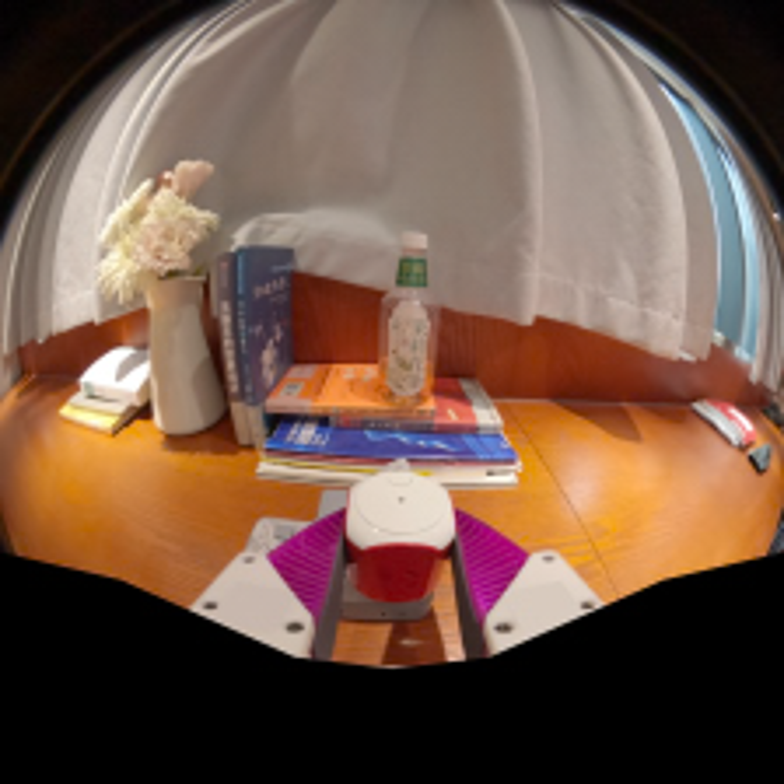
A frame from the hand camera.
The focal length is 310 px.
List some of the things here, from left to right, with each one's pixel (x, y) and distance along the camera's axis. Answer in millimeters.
white flower vase: [187, 393]; 351 mm
blue book: [225, 278]; 269 mm
blue book: [264, 278]; 319 mm
blue book: [299, 435]; 345 mm
orange book: [309, 390]; 395 mm
clear glass bottle: [407, 341]; 324 mm

